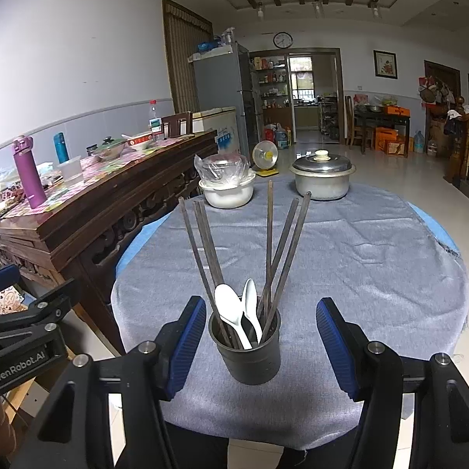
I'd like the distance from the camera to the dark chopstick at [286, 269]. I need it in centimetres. 25.7 cm
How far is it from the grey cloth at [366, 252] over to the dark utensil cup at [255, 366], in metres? 0.360 m
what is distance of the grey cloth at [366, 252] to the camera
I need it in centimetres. 49.0 cm
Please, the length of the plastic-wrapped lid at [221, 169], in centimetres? 15.9 cm
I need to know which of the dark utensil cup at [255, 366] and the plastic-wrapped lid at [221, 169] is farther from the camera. The plastic-wrapped lid
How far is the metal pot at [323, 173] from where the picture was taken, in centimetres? 67.2 cm
